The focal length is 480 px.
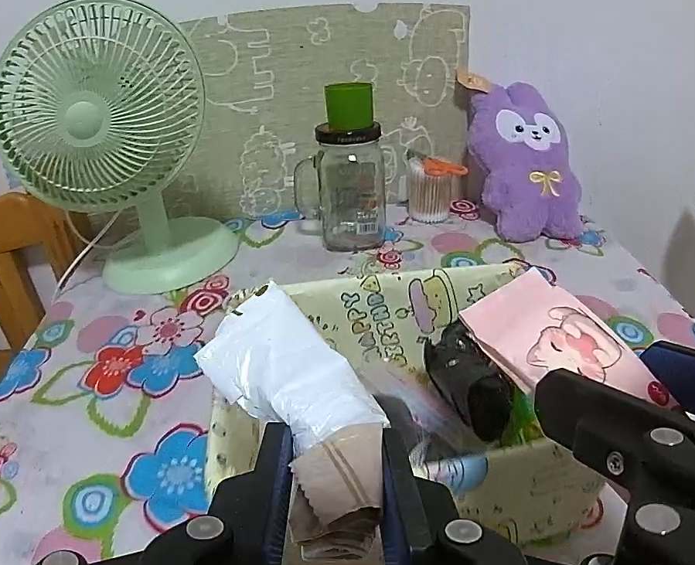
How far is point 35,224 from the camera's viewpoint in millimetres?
577

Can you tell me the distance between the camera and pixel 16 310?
25.39 inches

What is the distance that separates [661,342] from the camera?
126 millimetres

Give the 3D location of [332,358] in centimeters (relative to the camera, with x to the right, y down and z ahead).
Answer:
(-0.4, 2.1, 13.4)

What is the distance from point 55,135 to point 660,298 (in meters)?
0.622

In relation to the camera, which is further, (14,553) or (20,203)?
(20,203)

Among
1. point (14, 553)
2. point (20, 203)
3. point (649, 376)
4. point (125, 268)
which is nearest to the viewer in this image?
point (649, 376)

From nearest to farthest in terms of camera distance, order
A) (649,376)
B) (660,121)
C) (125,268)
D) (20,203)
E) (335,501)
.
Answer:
(335,501), (649,376), (125,268), (20,203), (660,121)

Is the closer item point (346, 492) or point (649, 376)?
point (346, 492)

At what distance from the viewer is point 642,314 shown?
415 millimetres

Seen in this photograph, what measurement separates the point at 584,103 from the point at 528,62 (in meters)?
0.114

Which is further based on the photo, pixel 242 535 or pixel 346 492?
pixel 346 492

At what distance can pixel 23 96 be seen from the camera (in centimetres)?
33.0

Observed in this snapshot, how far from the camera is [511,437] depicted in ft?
0.792

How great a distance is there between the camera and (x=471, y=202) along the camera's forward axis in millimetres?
663

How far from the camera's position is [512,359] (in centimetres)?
12.6

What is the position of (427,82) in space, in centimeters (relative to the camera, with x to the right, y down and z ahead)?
(10.8, -27.0, 59.6)

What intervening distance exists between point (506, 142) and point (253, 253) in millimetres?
337

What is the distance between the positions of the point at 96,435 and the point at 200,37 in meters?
0.484

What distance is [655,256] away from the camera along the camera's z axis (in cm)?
77.6

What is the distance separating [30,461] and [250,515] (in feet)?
1.047

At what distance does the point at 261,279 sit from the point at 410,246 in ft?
0.578

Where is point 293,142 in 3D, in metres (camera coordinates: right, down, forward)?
(-0.071, -0.189, 0.620)
